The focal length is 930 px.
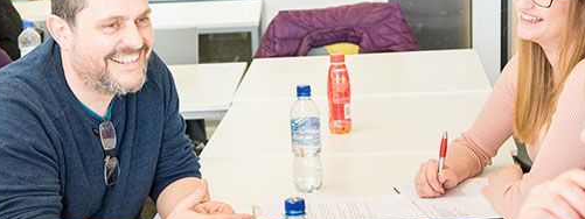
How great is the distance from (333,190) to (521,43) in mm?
598

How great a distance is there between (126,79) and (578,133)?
0.91 meters

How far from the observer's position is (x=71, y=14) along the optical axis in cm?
192

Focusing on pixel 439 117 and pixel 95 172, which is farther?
pixel 439 117

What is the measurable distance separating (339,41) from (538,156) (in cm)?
311

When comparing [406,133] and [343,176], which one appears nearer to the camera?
[343,176]

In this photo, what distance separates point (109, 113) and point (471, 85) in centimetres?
189

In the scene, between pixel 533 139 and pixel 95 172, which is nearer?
pixel 95 172

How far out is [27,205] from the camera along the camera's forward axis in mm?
1746

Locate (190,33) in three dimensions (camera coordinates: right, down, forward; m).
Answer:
(-0.50, -0.37, 4.53)

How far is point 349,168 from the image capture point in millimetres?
2443

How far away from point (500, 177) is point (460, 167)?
0.16 metres

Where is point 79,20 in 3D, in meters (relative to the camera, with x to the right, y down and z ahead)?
(-0.44, -0.19, 1.91)

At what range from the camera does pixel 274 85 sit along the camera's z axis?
375cm

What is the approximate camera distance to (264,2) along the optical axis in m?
6.61

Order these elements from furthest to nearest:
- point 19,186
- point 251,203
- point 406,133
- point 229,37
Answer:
point 229,37, point 406,133, point 251,203, point 19,186

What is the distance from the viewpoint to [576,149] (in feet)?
6.17

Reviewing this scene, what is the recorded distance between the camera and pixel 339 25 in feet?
16.4

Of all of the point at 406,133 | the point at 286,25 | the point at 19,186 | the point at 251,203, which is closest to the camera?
the point at 19,186

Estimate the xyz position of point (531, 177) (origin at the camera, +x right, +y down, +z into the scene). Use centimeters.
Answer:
(49, 14, 196)

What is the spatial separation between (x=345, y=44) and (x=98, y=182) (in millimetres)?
3175

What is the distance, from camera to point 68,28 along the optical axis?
193 centimetres

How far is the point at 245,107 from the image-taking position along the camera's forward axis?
3.32 meters
